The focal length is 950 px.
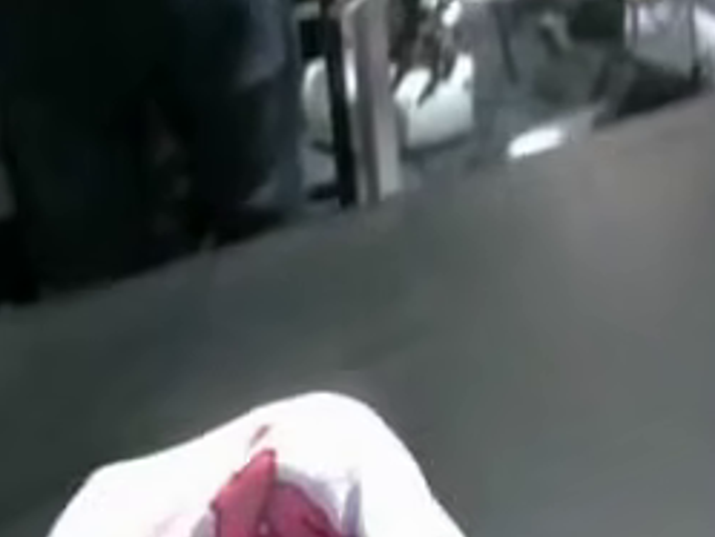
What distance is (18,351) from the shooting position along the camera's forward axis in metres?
0.471

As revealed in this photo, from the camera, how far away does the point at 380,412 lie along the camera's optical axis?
0.409 meters

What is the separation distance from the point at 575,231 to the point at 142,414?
0.299 meters

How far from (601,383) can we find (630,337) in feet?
0.158

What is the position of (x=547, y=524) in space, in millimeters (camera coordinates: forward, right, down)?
(341, 70, 94)

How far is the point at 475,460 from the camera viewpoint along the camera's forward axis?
0.377 meters

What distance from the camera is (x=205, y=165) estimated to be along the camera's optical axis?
1.133 meters

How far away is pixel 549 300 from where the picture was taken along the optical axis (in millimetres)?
502

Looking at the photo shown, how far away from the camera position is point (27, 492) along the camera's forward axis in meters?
0.367

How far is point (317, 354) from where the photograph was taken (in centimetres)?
46.0

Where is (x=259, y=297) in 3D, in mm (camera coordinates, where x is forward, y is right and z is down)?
(518, -54, 17)

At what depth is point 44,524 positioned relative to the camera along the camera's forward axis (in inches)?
13.76

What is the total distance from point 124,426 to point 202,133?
2.435 feet

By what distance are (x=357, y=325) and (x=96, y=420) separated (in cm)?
14.1

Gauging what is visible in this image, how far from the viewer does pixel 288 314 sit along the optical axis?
0.499m

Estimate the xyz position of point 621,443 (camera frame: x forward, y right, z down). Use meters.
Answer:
(0.385, 0.109, 0.072)
